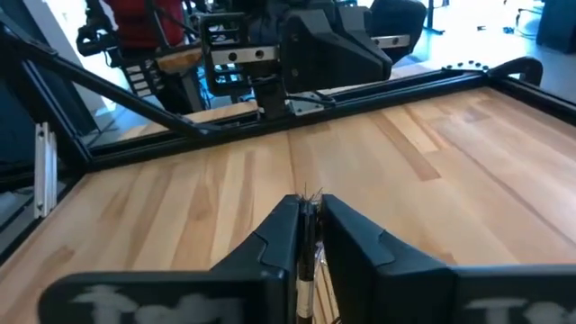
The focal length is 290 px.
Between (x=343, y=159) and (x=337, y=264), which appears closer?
(x=337, y=264)

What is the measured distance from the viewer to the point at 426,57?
2.977 m

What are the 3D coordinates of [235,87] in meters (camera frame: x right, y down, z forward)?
(-0.040, -0.056, 0.230)

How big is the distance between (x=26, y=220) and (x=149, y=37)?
137.2 centimetres

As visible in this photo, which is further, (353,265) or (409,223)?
(409,223)

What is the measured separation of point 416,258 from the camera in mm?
62

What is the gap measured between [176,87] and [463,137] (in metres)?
1.462

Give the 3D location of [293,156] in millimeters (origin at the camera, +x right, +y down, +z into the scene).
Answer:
(11, -4, 429)

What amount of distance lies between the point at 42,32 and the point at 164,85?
2.224 meters

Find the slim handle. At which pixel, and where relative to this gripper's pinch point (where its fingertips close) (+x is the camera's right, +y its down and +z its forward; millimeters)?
(311, 224), offset (-2, 3, -12)

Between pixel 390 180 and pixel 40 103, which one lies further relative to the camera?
pixel 40 103

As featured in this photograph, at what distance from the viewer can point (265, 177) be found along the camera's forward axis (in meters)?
0.400

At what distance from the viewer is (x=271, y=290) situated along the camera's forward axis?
37mm

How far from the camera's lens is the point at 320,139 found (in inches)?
17.99

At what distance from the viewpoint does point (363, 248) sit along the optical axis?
6.7 centimetres

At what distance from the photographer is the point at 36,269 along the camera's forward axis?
0.336 meters

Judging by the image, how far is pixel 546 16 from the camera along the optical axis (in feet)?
8.461

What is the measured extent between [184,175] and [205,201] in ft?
0.288
